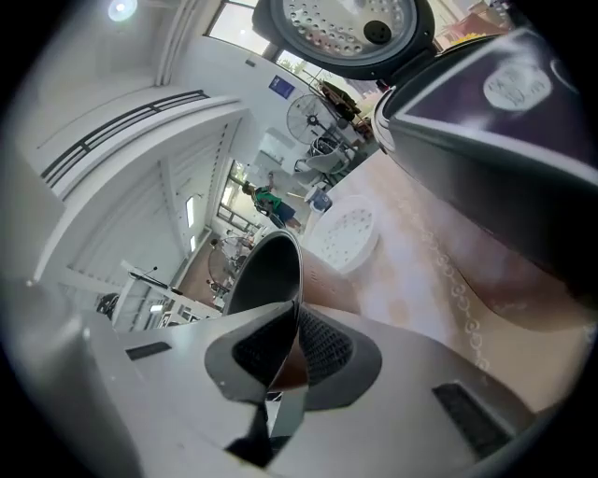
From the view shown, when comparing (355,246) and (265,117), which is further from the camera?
(265,117)

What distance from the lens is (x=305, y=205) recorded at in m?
3.500

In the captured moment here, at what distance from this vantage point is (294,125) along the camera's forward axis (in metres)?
2.428

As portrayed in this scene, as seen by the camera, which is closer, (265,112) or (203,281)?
(265,112)

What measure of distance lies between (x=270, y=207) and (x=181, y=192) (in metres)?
2.091

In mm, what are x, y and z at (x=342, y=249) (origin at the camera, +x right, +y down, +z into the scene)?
(114, 35, 357)

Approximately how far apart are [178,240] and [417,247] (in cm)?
491.4

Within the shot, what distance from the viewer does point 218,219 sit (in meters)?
5.258

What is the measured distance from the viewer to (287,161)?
2800 millimetres

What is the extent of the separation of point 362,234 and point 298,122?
3057mm

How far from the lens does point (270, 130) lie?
248.1 cm

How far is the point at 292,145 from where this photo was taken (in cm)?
267.8

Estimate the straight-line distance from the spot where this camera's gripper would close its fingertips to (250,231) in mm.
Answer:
5997

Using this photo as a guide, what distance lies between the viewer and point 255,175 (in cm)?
309.9

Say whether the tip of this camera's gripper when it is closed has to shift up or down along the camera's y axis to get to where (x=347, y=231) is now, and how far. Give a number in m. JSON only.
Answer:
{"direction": "up", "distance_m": 0.068}

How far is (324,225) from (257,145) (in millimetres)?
3413

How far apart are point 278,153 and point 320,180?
1.417 metres

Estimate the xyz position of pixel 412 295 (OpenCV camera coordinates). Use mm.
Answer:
(166, 86, 164)

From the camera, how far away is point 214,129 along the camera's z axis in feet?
6.116

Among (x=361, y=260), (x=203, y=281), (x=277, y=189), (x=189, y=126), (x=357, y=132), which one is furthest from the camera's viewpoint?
(x=203, y=281)

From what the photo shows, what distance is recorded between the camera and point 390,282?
0.206 meters

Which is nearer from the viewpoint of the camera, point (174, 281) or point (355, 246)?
point (355, 246)

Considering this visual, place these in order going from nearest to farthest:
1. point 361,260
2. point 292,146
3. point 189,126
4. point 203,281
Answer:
1. point 361,260
2. point 189,126
3. point 292,146
4. point 203,281

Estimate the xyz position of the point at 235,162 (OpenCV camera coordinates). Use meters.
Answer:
(-1.816, -2.136, 3.640)

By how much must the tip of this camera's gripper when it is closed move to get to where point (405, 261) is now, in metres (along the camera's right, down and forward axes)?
(0.184, -0.011, 0.095)

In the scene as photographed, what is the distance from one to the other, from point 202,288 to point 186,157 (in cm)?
452.3

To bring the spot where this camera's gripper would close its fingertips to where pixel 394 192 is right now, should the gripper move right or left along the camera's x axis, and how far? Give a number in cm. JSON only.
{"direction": "right", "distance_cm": 23.5}
